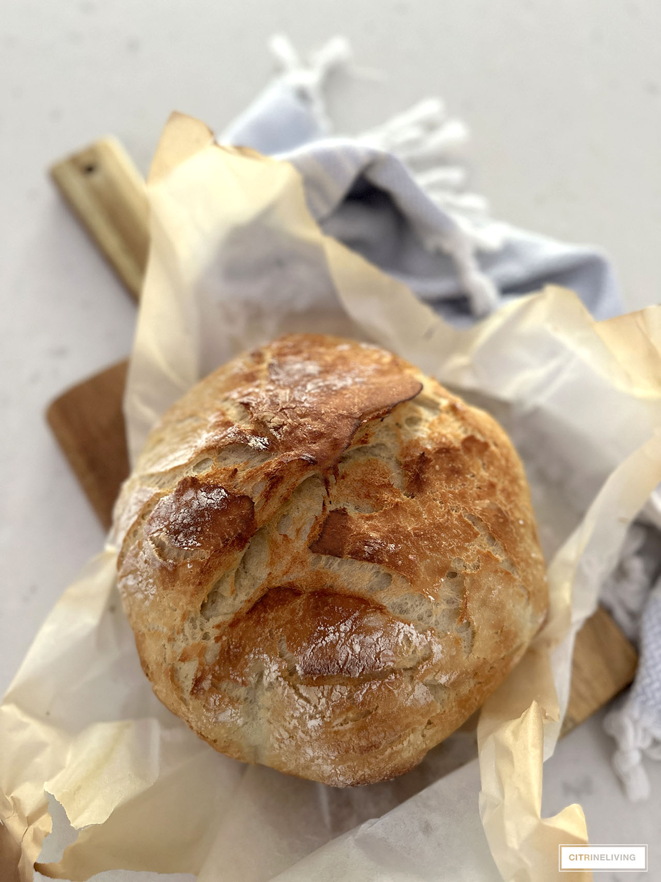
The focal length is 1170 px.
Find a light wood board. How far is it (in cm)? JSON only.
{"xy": [104, 421], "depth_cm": 66.4}
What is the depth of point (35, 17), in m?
0.777
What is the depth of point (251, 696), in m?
0.545
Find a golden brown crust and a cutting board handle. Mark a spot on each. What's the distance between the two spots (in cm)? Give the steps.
Golden brown crust: at (327, 560), depth ≈ 54.2 cm
Cutting board handle: at (108, 204), depth ≈ 69.9 cm
Offset across the image ≈ 23.6 cm
Depth offset = 69.9 - 54.2 = 15.7 cm
Distance = √(offset across the image² + depth offset²) = √(23.6² + 15.7²) = 28.3 cm
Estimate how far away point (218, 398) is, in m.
0.585
